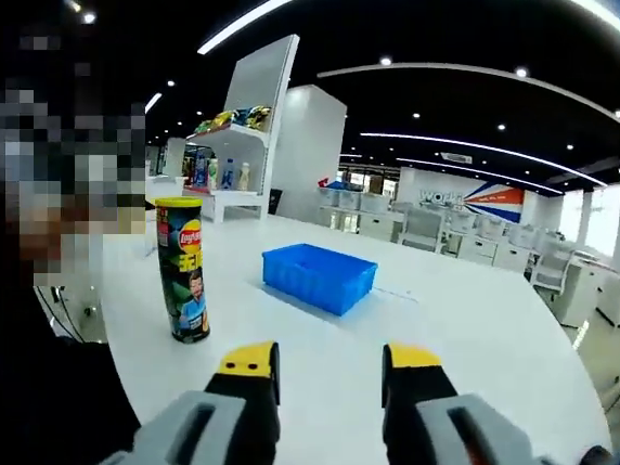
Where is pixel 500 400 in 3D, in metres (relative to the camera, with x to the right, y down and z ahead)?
(0.255, 0.238, 0.166)

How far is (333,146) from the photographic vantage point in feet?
11.844

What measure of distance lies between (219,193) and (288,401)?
1.119m

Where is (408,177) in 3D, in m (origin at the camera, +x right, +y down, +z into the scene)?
(2.429, -1.405, 5.258)

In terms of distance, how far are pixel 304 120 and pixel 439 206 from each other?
209.7 centimetres

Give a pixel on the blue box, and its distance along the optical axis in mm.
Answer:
(319, 276), 435 mm

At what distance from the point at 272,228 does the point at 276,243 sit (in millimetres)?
305

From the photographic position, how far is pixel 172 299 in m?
0.267

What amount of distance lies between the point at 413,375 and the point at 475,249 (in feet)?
7.905

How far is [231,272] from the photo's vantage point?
572mm

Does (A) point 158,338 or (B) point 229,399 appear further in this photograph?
(A) point 158,338

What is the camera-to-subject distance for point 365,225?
8.576 feet

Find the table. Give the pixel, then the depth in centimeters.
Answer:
(487,343), 30.7 centimeters

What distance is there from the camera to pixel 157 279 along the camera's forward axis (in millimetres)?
460

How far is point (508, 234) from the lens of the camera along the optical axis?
1.683m

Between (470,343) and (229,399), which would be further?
(470,343)

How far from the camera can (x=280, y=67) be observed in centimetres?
125.0

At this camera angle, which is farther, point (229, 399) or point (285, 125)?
point (285, 125)

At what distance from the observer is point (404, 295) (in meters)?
0.530
